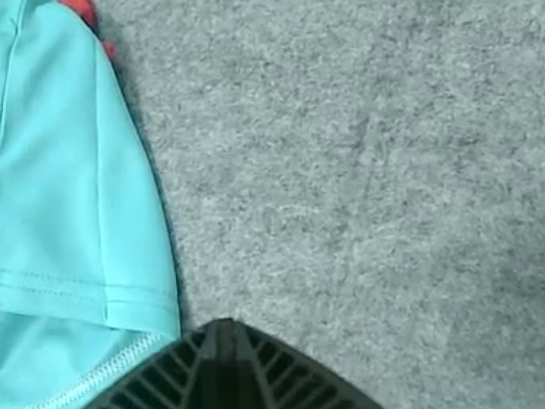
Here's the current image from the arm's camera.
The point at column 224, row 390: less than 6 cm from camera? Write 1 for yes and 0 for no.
0
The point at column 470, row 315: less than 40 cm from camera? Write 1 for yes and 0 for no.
1
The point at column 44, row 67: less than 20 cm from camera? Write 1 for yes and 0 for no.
0
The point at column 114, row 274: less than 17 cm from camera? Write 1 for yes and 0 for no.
0
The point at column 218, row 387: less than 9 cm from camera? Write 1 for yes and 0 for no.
0
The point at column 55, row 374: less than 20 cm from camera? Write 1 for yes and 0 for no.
0
